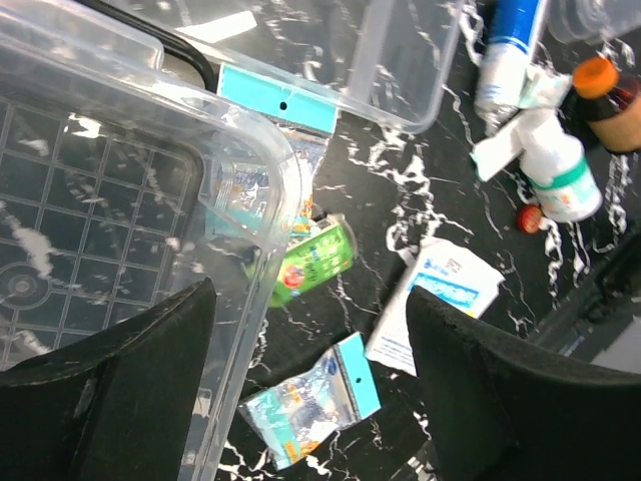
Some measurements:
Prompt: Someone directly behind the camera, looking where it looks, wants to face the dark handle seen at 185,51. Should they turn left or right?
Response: left

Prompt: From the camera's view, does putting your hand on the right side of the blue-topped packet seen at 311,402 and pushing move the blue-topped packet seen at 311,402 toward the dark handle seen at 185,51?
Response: yes

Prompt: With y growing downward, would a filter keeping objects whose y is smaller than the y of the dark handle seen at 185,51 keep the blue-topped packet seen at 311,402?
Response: no

